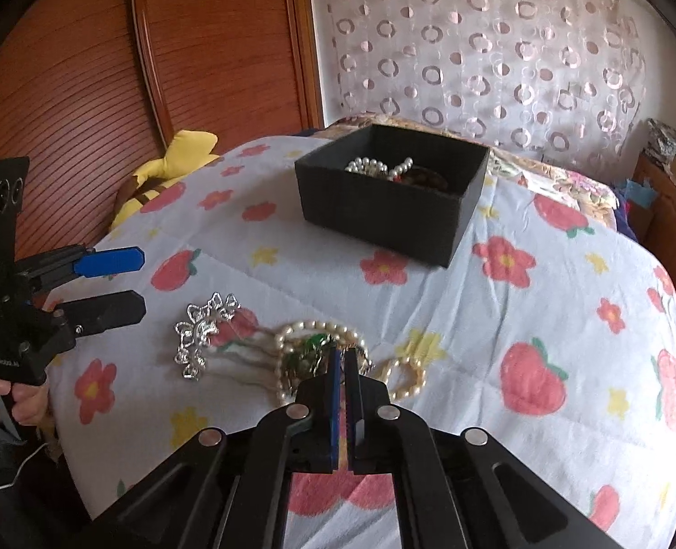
how much deeper in the frame is the point at (320, 207) than the point at (401, 285)
In inches, please. Number only.

1.4

how much deeper in the frame is the point at (272, 91) than the point at (369, 398)
In inches, please. Number only.

34.5

how much deeper in the frame is the point at (557, 205) than the point at (543, 403)
In inches, please. Number only.

5.2

how far the point at (557, 205) from the point at (543, 403)
In inches, please. Number only.

9.7

Find the depth of the point at (350, 89). In inches, please. Number only.

72.5

